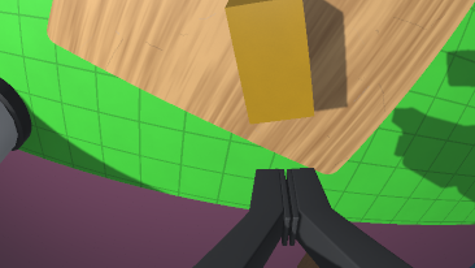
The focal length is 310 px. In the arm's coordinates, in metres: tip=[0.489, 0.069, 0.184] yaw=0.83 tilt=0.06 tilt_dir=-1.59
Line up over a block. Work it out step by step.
Block: pixel (271, 51)
Going straight down, the gripper lands at: (275, 54)
Gap right in the picture ≈ -0.003 m
Gap up in the picture ≈ 0.002 m
Picture right, in the arm's axes = (cos(yaw), sin(yaw)) = (cos(0.83), sin(0.83)) = (0.675, 0.738)
Picture up, in the arm's axes = (-sin(yaw), cos(yaw)) = (-0.738, 0.675)
Move = gap right × picture right + gap up × picture up = -0.003 × (0.675, 0.738) + 0.002 × (-0.738, 0.675) = (-0.004, -0.001) m
Goal = tip + move = (0.489, 0.069) + (-0.004, -0.001) = (0.485, 0.068) m
Distance to move = √((-0.004)² + (-0.001)²) = 0.004 m
Lined up before the move (within 0.02 m)? 0.004 < 0.02, so yes
